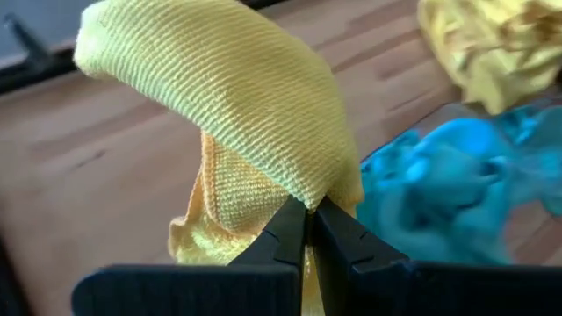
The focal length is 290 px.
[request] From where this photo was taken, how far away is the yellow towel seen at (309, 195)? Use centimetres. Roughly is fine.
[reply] ~10 centimeters
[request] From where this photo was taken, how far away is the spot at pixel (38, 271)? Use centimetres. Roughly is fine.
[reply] ~29 centimeters
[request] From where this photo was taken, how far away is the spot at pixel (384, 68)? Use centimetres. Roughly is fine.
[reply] ~45 centimeters
